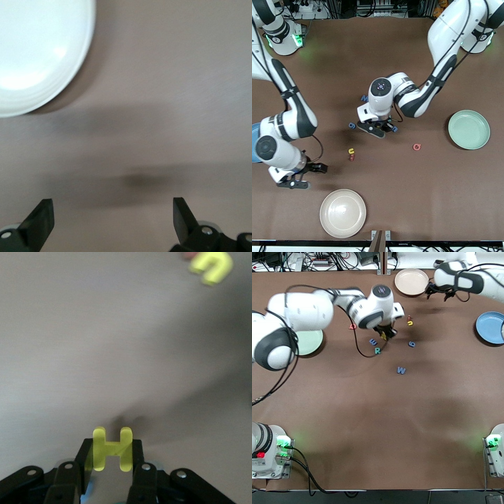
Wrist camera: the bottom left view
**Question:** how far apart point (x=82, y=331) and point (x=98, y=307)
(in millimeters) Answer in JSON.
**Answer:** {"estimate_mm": 25}

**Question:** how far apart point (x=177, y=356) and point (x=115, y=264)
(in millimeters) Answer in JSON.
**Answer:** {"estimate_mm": 95}

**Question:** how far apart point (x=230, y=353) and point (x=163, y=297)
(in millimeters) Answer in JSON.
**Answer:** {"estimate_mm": 76}

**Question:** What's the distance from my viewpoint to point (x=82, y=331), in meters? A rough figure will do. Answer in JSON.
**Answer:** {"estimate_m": 0.18}

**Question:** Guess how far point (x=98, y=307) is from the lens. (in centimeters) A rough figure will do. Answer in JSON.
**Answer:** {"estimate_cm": 18}

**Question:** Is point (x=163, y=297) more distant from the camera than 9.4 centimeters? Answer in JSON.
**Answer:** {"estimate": true}

